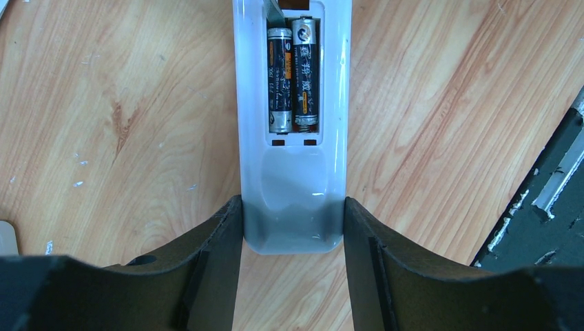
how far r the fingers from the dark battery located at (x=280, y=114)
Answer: approx. 46 mm
